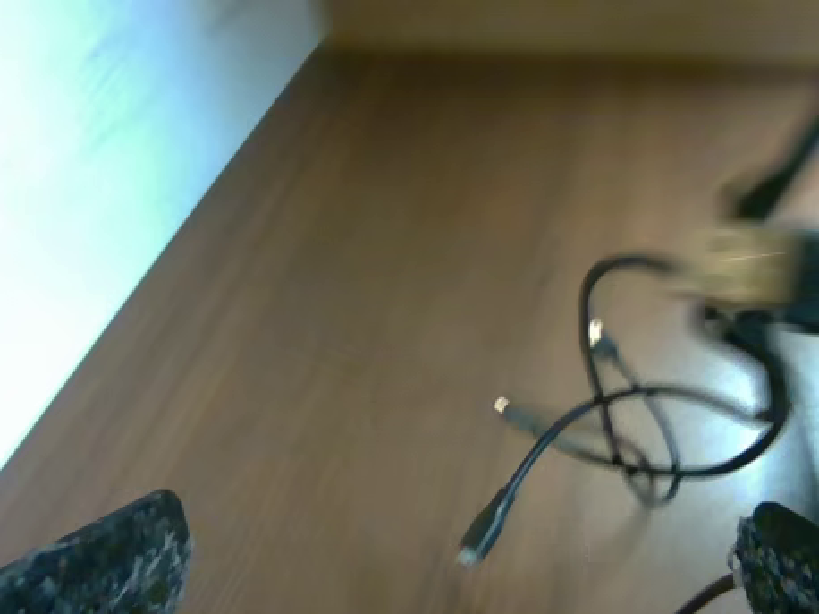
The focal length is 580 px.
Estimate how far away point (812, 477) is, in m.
0.426
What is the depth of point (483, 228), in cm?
61.5
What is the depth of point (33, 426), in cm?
50.8
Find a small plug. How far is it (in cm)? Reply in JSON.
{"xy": [481, 536], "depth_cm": 41.4}
